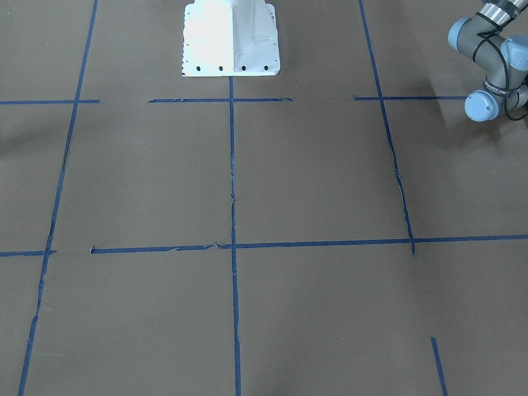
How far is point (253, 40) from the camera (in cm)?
105.7
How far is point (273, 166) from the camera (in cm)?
92.0
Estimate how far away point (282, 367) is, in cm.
74.2
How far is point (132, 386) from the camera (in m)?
0.72
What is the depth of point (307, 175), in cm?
91.6
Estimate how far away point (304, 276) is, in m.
0.82
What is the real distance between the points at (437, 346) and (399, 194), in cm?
34.0
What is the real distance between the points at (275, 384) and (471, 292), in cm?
45.7
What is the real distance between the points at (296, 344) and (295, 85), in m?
0.65
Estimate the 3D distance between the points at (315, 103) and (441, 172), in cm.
36.0
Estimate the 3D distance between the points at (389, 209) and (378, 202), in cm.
3.1
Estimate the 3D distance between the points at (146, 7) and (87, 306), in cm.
85.3
